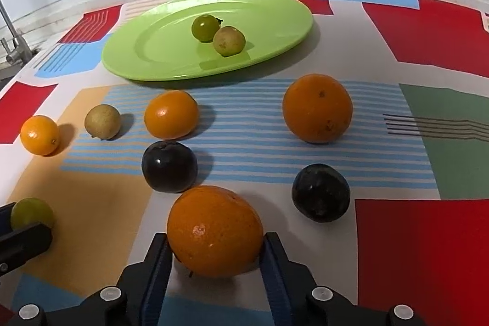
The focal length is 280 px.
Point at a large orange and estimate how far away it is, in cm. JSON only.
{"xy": [215, 230], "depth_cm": 9.7}
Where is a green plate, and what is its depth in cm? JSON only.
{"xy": [156, 46], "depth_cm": 27.4}
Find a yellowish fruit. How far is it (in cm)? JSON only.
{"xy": [102, 123], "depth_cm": 18.3}
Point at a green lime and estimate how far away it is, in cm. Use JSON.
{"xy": [31, 210], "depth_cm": 14.0}
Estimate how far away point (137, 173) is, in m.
0.172
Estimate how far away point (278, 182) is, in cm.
15.0
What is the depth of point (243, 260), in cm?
9.9
